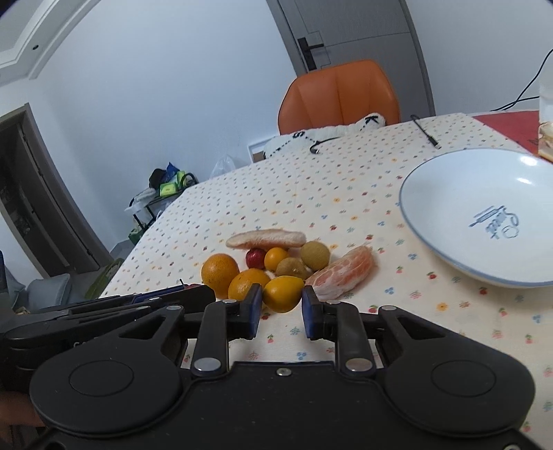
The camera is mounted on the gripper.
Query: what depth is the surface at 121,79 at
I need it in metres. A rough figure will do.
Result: 1.5m
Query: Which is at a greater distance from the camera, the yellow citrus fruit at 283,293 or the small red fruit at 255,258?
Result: The small red fruit
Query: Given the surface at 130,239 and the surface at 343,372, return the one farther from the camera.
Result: The surface at 130,239
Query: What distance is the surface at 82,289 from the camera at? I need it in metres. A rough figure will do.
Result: 2.1m
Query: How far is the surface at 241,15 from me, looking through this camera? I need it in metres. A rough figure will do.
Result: 1.3m
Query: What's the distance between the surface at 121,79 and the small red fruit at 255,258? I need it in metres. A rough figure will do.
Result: 2.2m
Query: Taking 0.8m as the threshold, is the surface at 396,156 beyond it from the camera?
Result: No
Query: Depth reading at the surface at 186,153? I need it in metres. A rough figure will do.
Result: 1.9m
